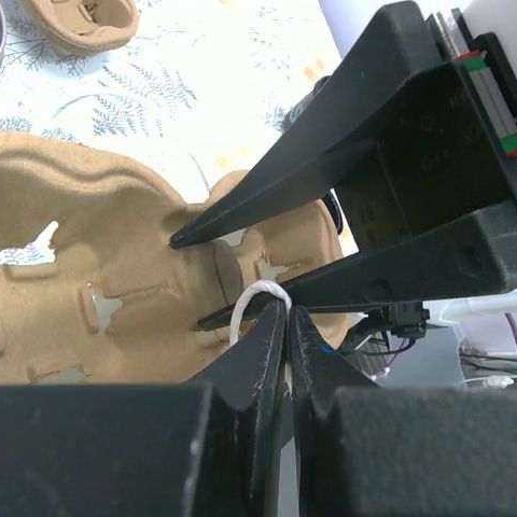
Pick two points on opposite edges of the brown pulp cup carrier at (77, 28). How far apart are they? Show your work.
Real size ~ 9.3 cm
Opposite edges: (39, 28), (136, 28)
Size in the image = 136 - 39 = 97 px
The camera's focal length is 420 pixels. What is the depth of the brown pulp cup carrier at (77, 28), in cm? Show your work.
Depth = focal length * real size / size in the image = 420 * 9.3 / 97 = 40.3 cm
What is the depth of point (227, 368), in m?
0.086
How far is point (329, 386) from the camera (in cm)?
7.7
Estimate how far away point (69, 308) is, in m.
0.165
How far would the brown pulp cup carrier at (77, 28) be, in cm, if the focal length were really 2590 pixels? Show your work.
Depth = focal length * real size / size in the image = 2590 * 9.3 / 97 = 248.3 cm
